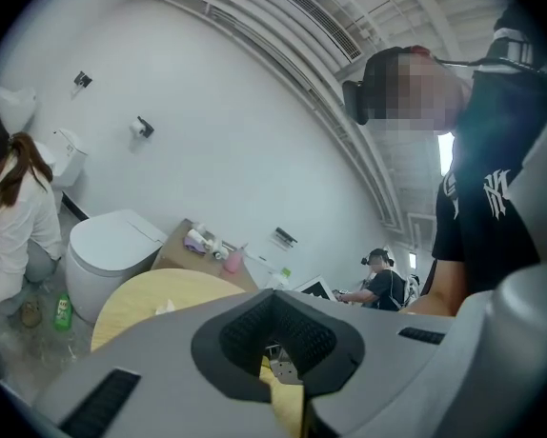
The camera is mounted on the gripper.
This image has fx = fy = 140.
**please estimate depth for the surface at [239, 89]**
40.7 inches, roughly.

**Of the two, the surface at [268, 269] and the surface at [161, 266], which one is farther back?**
Farther: the surface at [268, 269]

**how far is it the surface at [325, 179] to the surface at [165, 162]**
Looks like 64.4 inches.

**The surface at [325, 179] — depth?**
Estimated at 65.0 inches.

**Calculate the distance from the surface at [239, 89] to the surface at [235, 102].**
About 5.7 inches apart.

